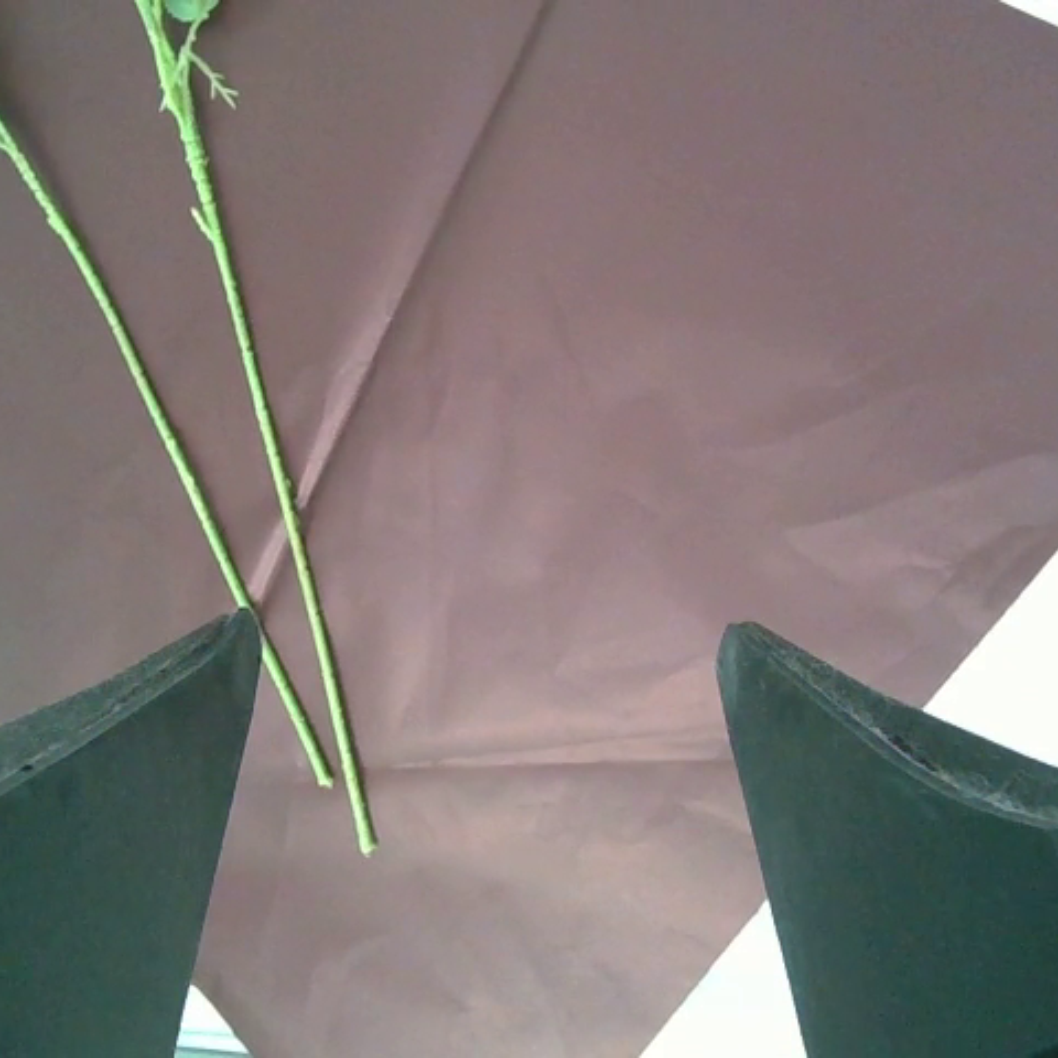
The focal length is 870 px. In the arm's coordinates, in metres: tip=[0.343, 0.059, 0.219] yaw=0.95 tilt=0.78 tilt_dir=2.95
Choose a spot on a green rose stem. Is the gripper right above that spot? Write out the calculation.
Green rose stem: pixel (175, 65)
Going straight down, the gripper lands at: (696, 490)
Gap right in the picture ≈ -0.228 m
Gap up in the picture ≈ 0.178 m
Picture right, in the arm's axes = (cos(yaw), sin(yaw)) = (cos(0.95), sin(0.95)) = (0.582, 0.813)
Picture up, in the arm's axes = (-sin(yaw), cos(yaw)) = (-0.813, 0.582)
Move = gap right × picture right + gap up × picture up = -0.228 × (0.582, 0.813) + 0.178 × (-0.813, 0.582) = (-0.277, -0.082) m
Goal = tip + move = (0.343, 0.059) + (-0.277, -0.082) = (0.066, -0.023) m
Distance to move = √((-0.277)² + (-0.082)²) = 0.289 m
Lined up (within 0.02 m)? 0.289 ≥ 0.02, so no
